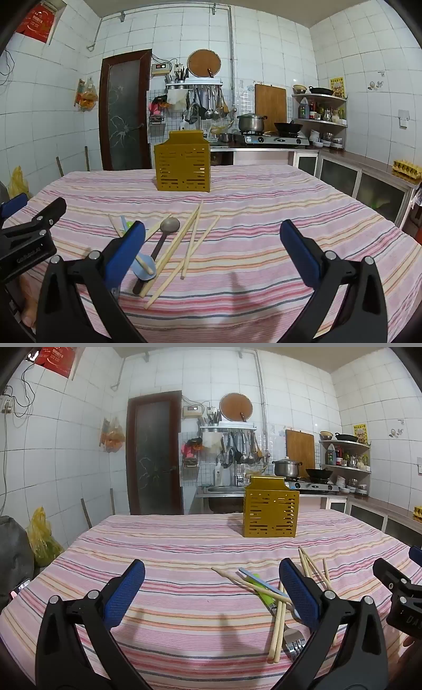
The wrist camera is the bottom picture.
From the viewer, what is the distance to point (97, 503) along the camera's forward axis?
55.42 inches

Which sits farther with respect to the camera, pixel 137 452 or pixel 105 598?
pixel 137 452

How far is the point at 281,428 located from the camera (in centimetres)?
159.3

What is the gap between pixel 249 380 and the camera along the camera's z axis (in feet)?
4.662

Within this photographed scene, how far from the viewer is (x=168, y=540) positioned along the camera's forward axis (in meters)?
0.417

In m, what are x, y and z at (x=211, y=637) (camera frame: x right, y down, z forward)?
(0.000, 0.144, 0.152)

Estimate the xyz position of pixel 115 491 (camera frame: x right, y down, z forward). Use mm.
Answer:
(-1161, -276, 1717)

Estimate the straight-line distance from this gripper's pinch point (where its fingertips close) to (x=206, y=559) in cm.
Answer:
20.7

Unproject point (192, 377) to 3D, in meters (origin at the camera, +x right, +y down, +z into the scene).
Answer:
(-0.214, -1.602, 1.389)

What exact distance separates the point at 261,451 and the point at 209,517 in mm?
1338

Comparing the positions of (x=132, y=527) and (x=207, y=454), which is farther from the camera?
(x=207, y=454)

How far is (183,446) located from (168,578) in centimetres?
159.6

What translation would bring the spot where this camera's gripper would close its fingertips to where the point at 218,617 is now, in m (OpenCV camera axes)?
(0.010, 0.100, 0.051)

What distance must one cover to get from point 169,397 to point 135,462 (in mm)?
852

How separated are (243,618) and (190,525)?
0.373m

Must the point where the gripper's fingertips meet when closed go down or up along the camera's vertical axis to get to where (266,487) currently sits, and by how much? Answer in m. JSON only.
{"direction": "up", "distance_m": 0.117}

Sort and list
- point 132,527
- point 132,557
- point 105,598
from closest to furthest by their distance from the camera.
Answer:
point 105,598, point 132,557, point 132,527

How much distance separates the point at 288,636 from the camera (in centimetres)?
13.3

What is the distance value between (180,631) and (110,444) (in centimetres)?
194.1

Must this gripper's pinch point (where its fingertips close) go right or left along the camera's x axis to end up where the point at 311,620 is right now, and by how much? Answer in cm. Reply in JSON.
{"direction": "right", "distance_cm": 4.7}

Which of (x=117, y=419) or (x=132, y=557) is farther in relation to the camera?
(x=117, y=419)

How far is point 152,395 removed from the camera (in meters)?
1.434

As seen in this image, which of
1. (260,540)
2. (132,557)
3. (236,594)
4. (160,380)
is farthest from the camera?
(160,380)

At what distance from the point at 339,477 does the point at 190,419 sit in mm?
1979

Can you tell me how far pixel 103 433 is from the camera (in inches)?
53.38

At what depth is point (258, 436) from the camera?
5.266 ft

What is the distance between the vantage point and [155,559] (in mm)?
322
